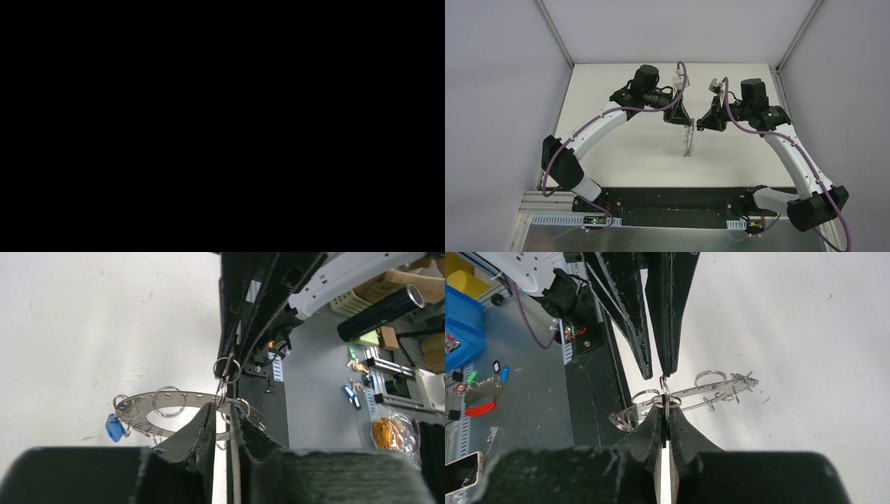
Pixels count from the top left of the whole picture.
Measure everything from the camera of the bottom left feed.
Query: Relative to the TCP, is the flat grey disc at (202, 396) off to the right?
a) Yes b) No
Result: b
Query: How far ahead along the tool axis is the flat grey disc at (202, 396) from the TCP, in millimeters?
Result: 16 millimeters
